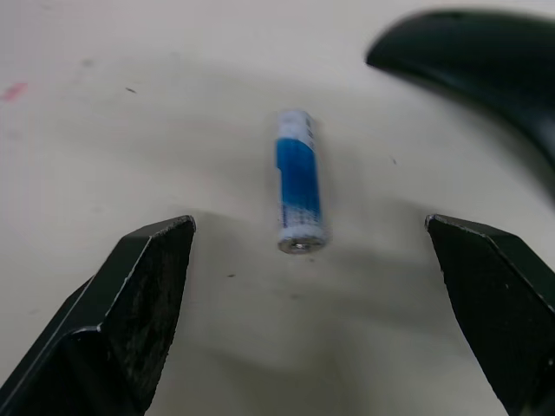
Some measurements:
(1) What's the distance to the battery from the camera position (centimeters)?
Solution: 9.3
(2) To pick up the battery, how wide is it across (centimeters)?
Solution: 1.1
